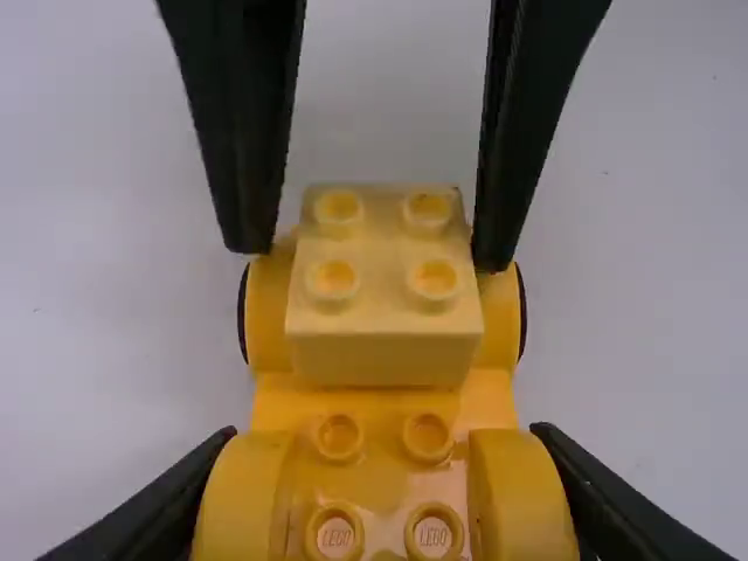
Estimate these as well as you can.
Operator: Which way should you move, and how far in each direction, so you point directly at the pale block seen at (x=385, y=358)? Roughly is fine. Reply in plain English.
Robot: Lining up the fingers on the pale block means moving them 0 centimetres to the left and 3 centimetres up.
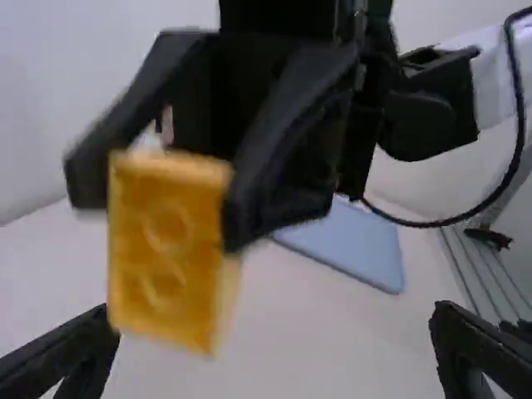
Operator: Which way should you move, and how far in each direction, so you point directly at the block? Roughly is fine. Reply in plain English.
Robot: Lining up the fingers on the block means moving them 3 centimetres to the left and 3 centimetres up.
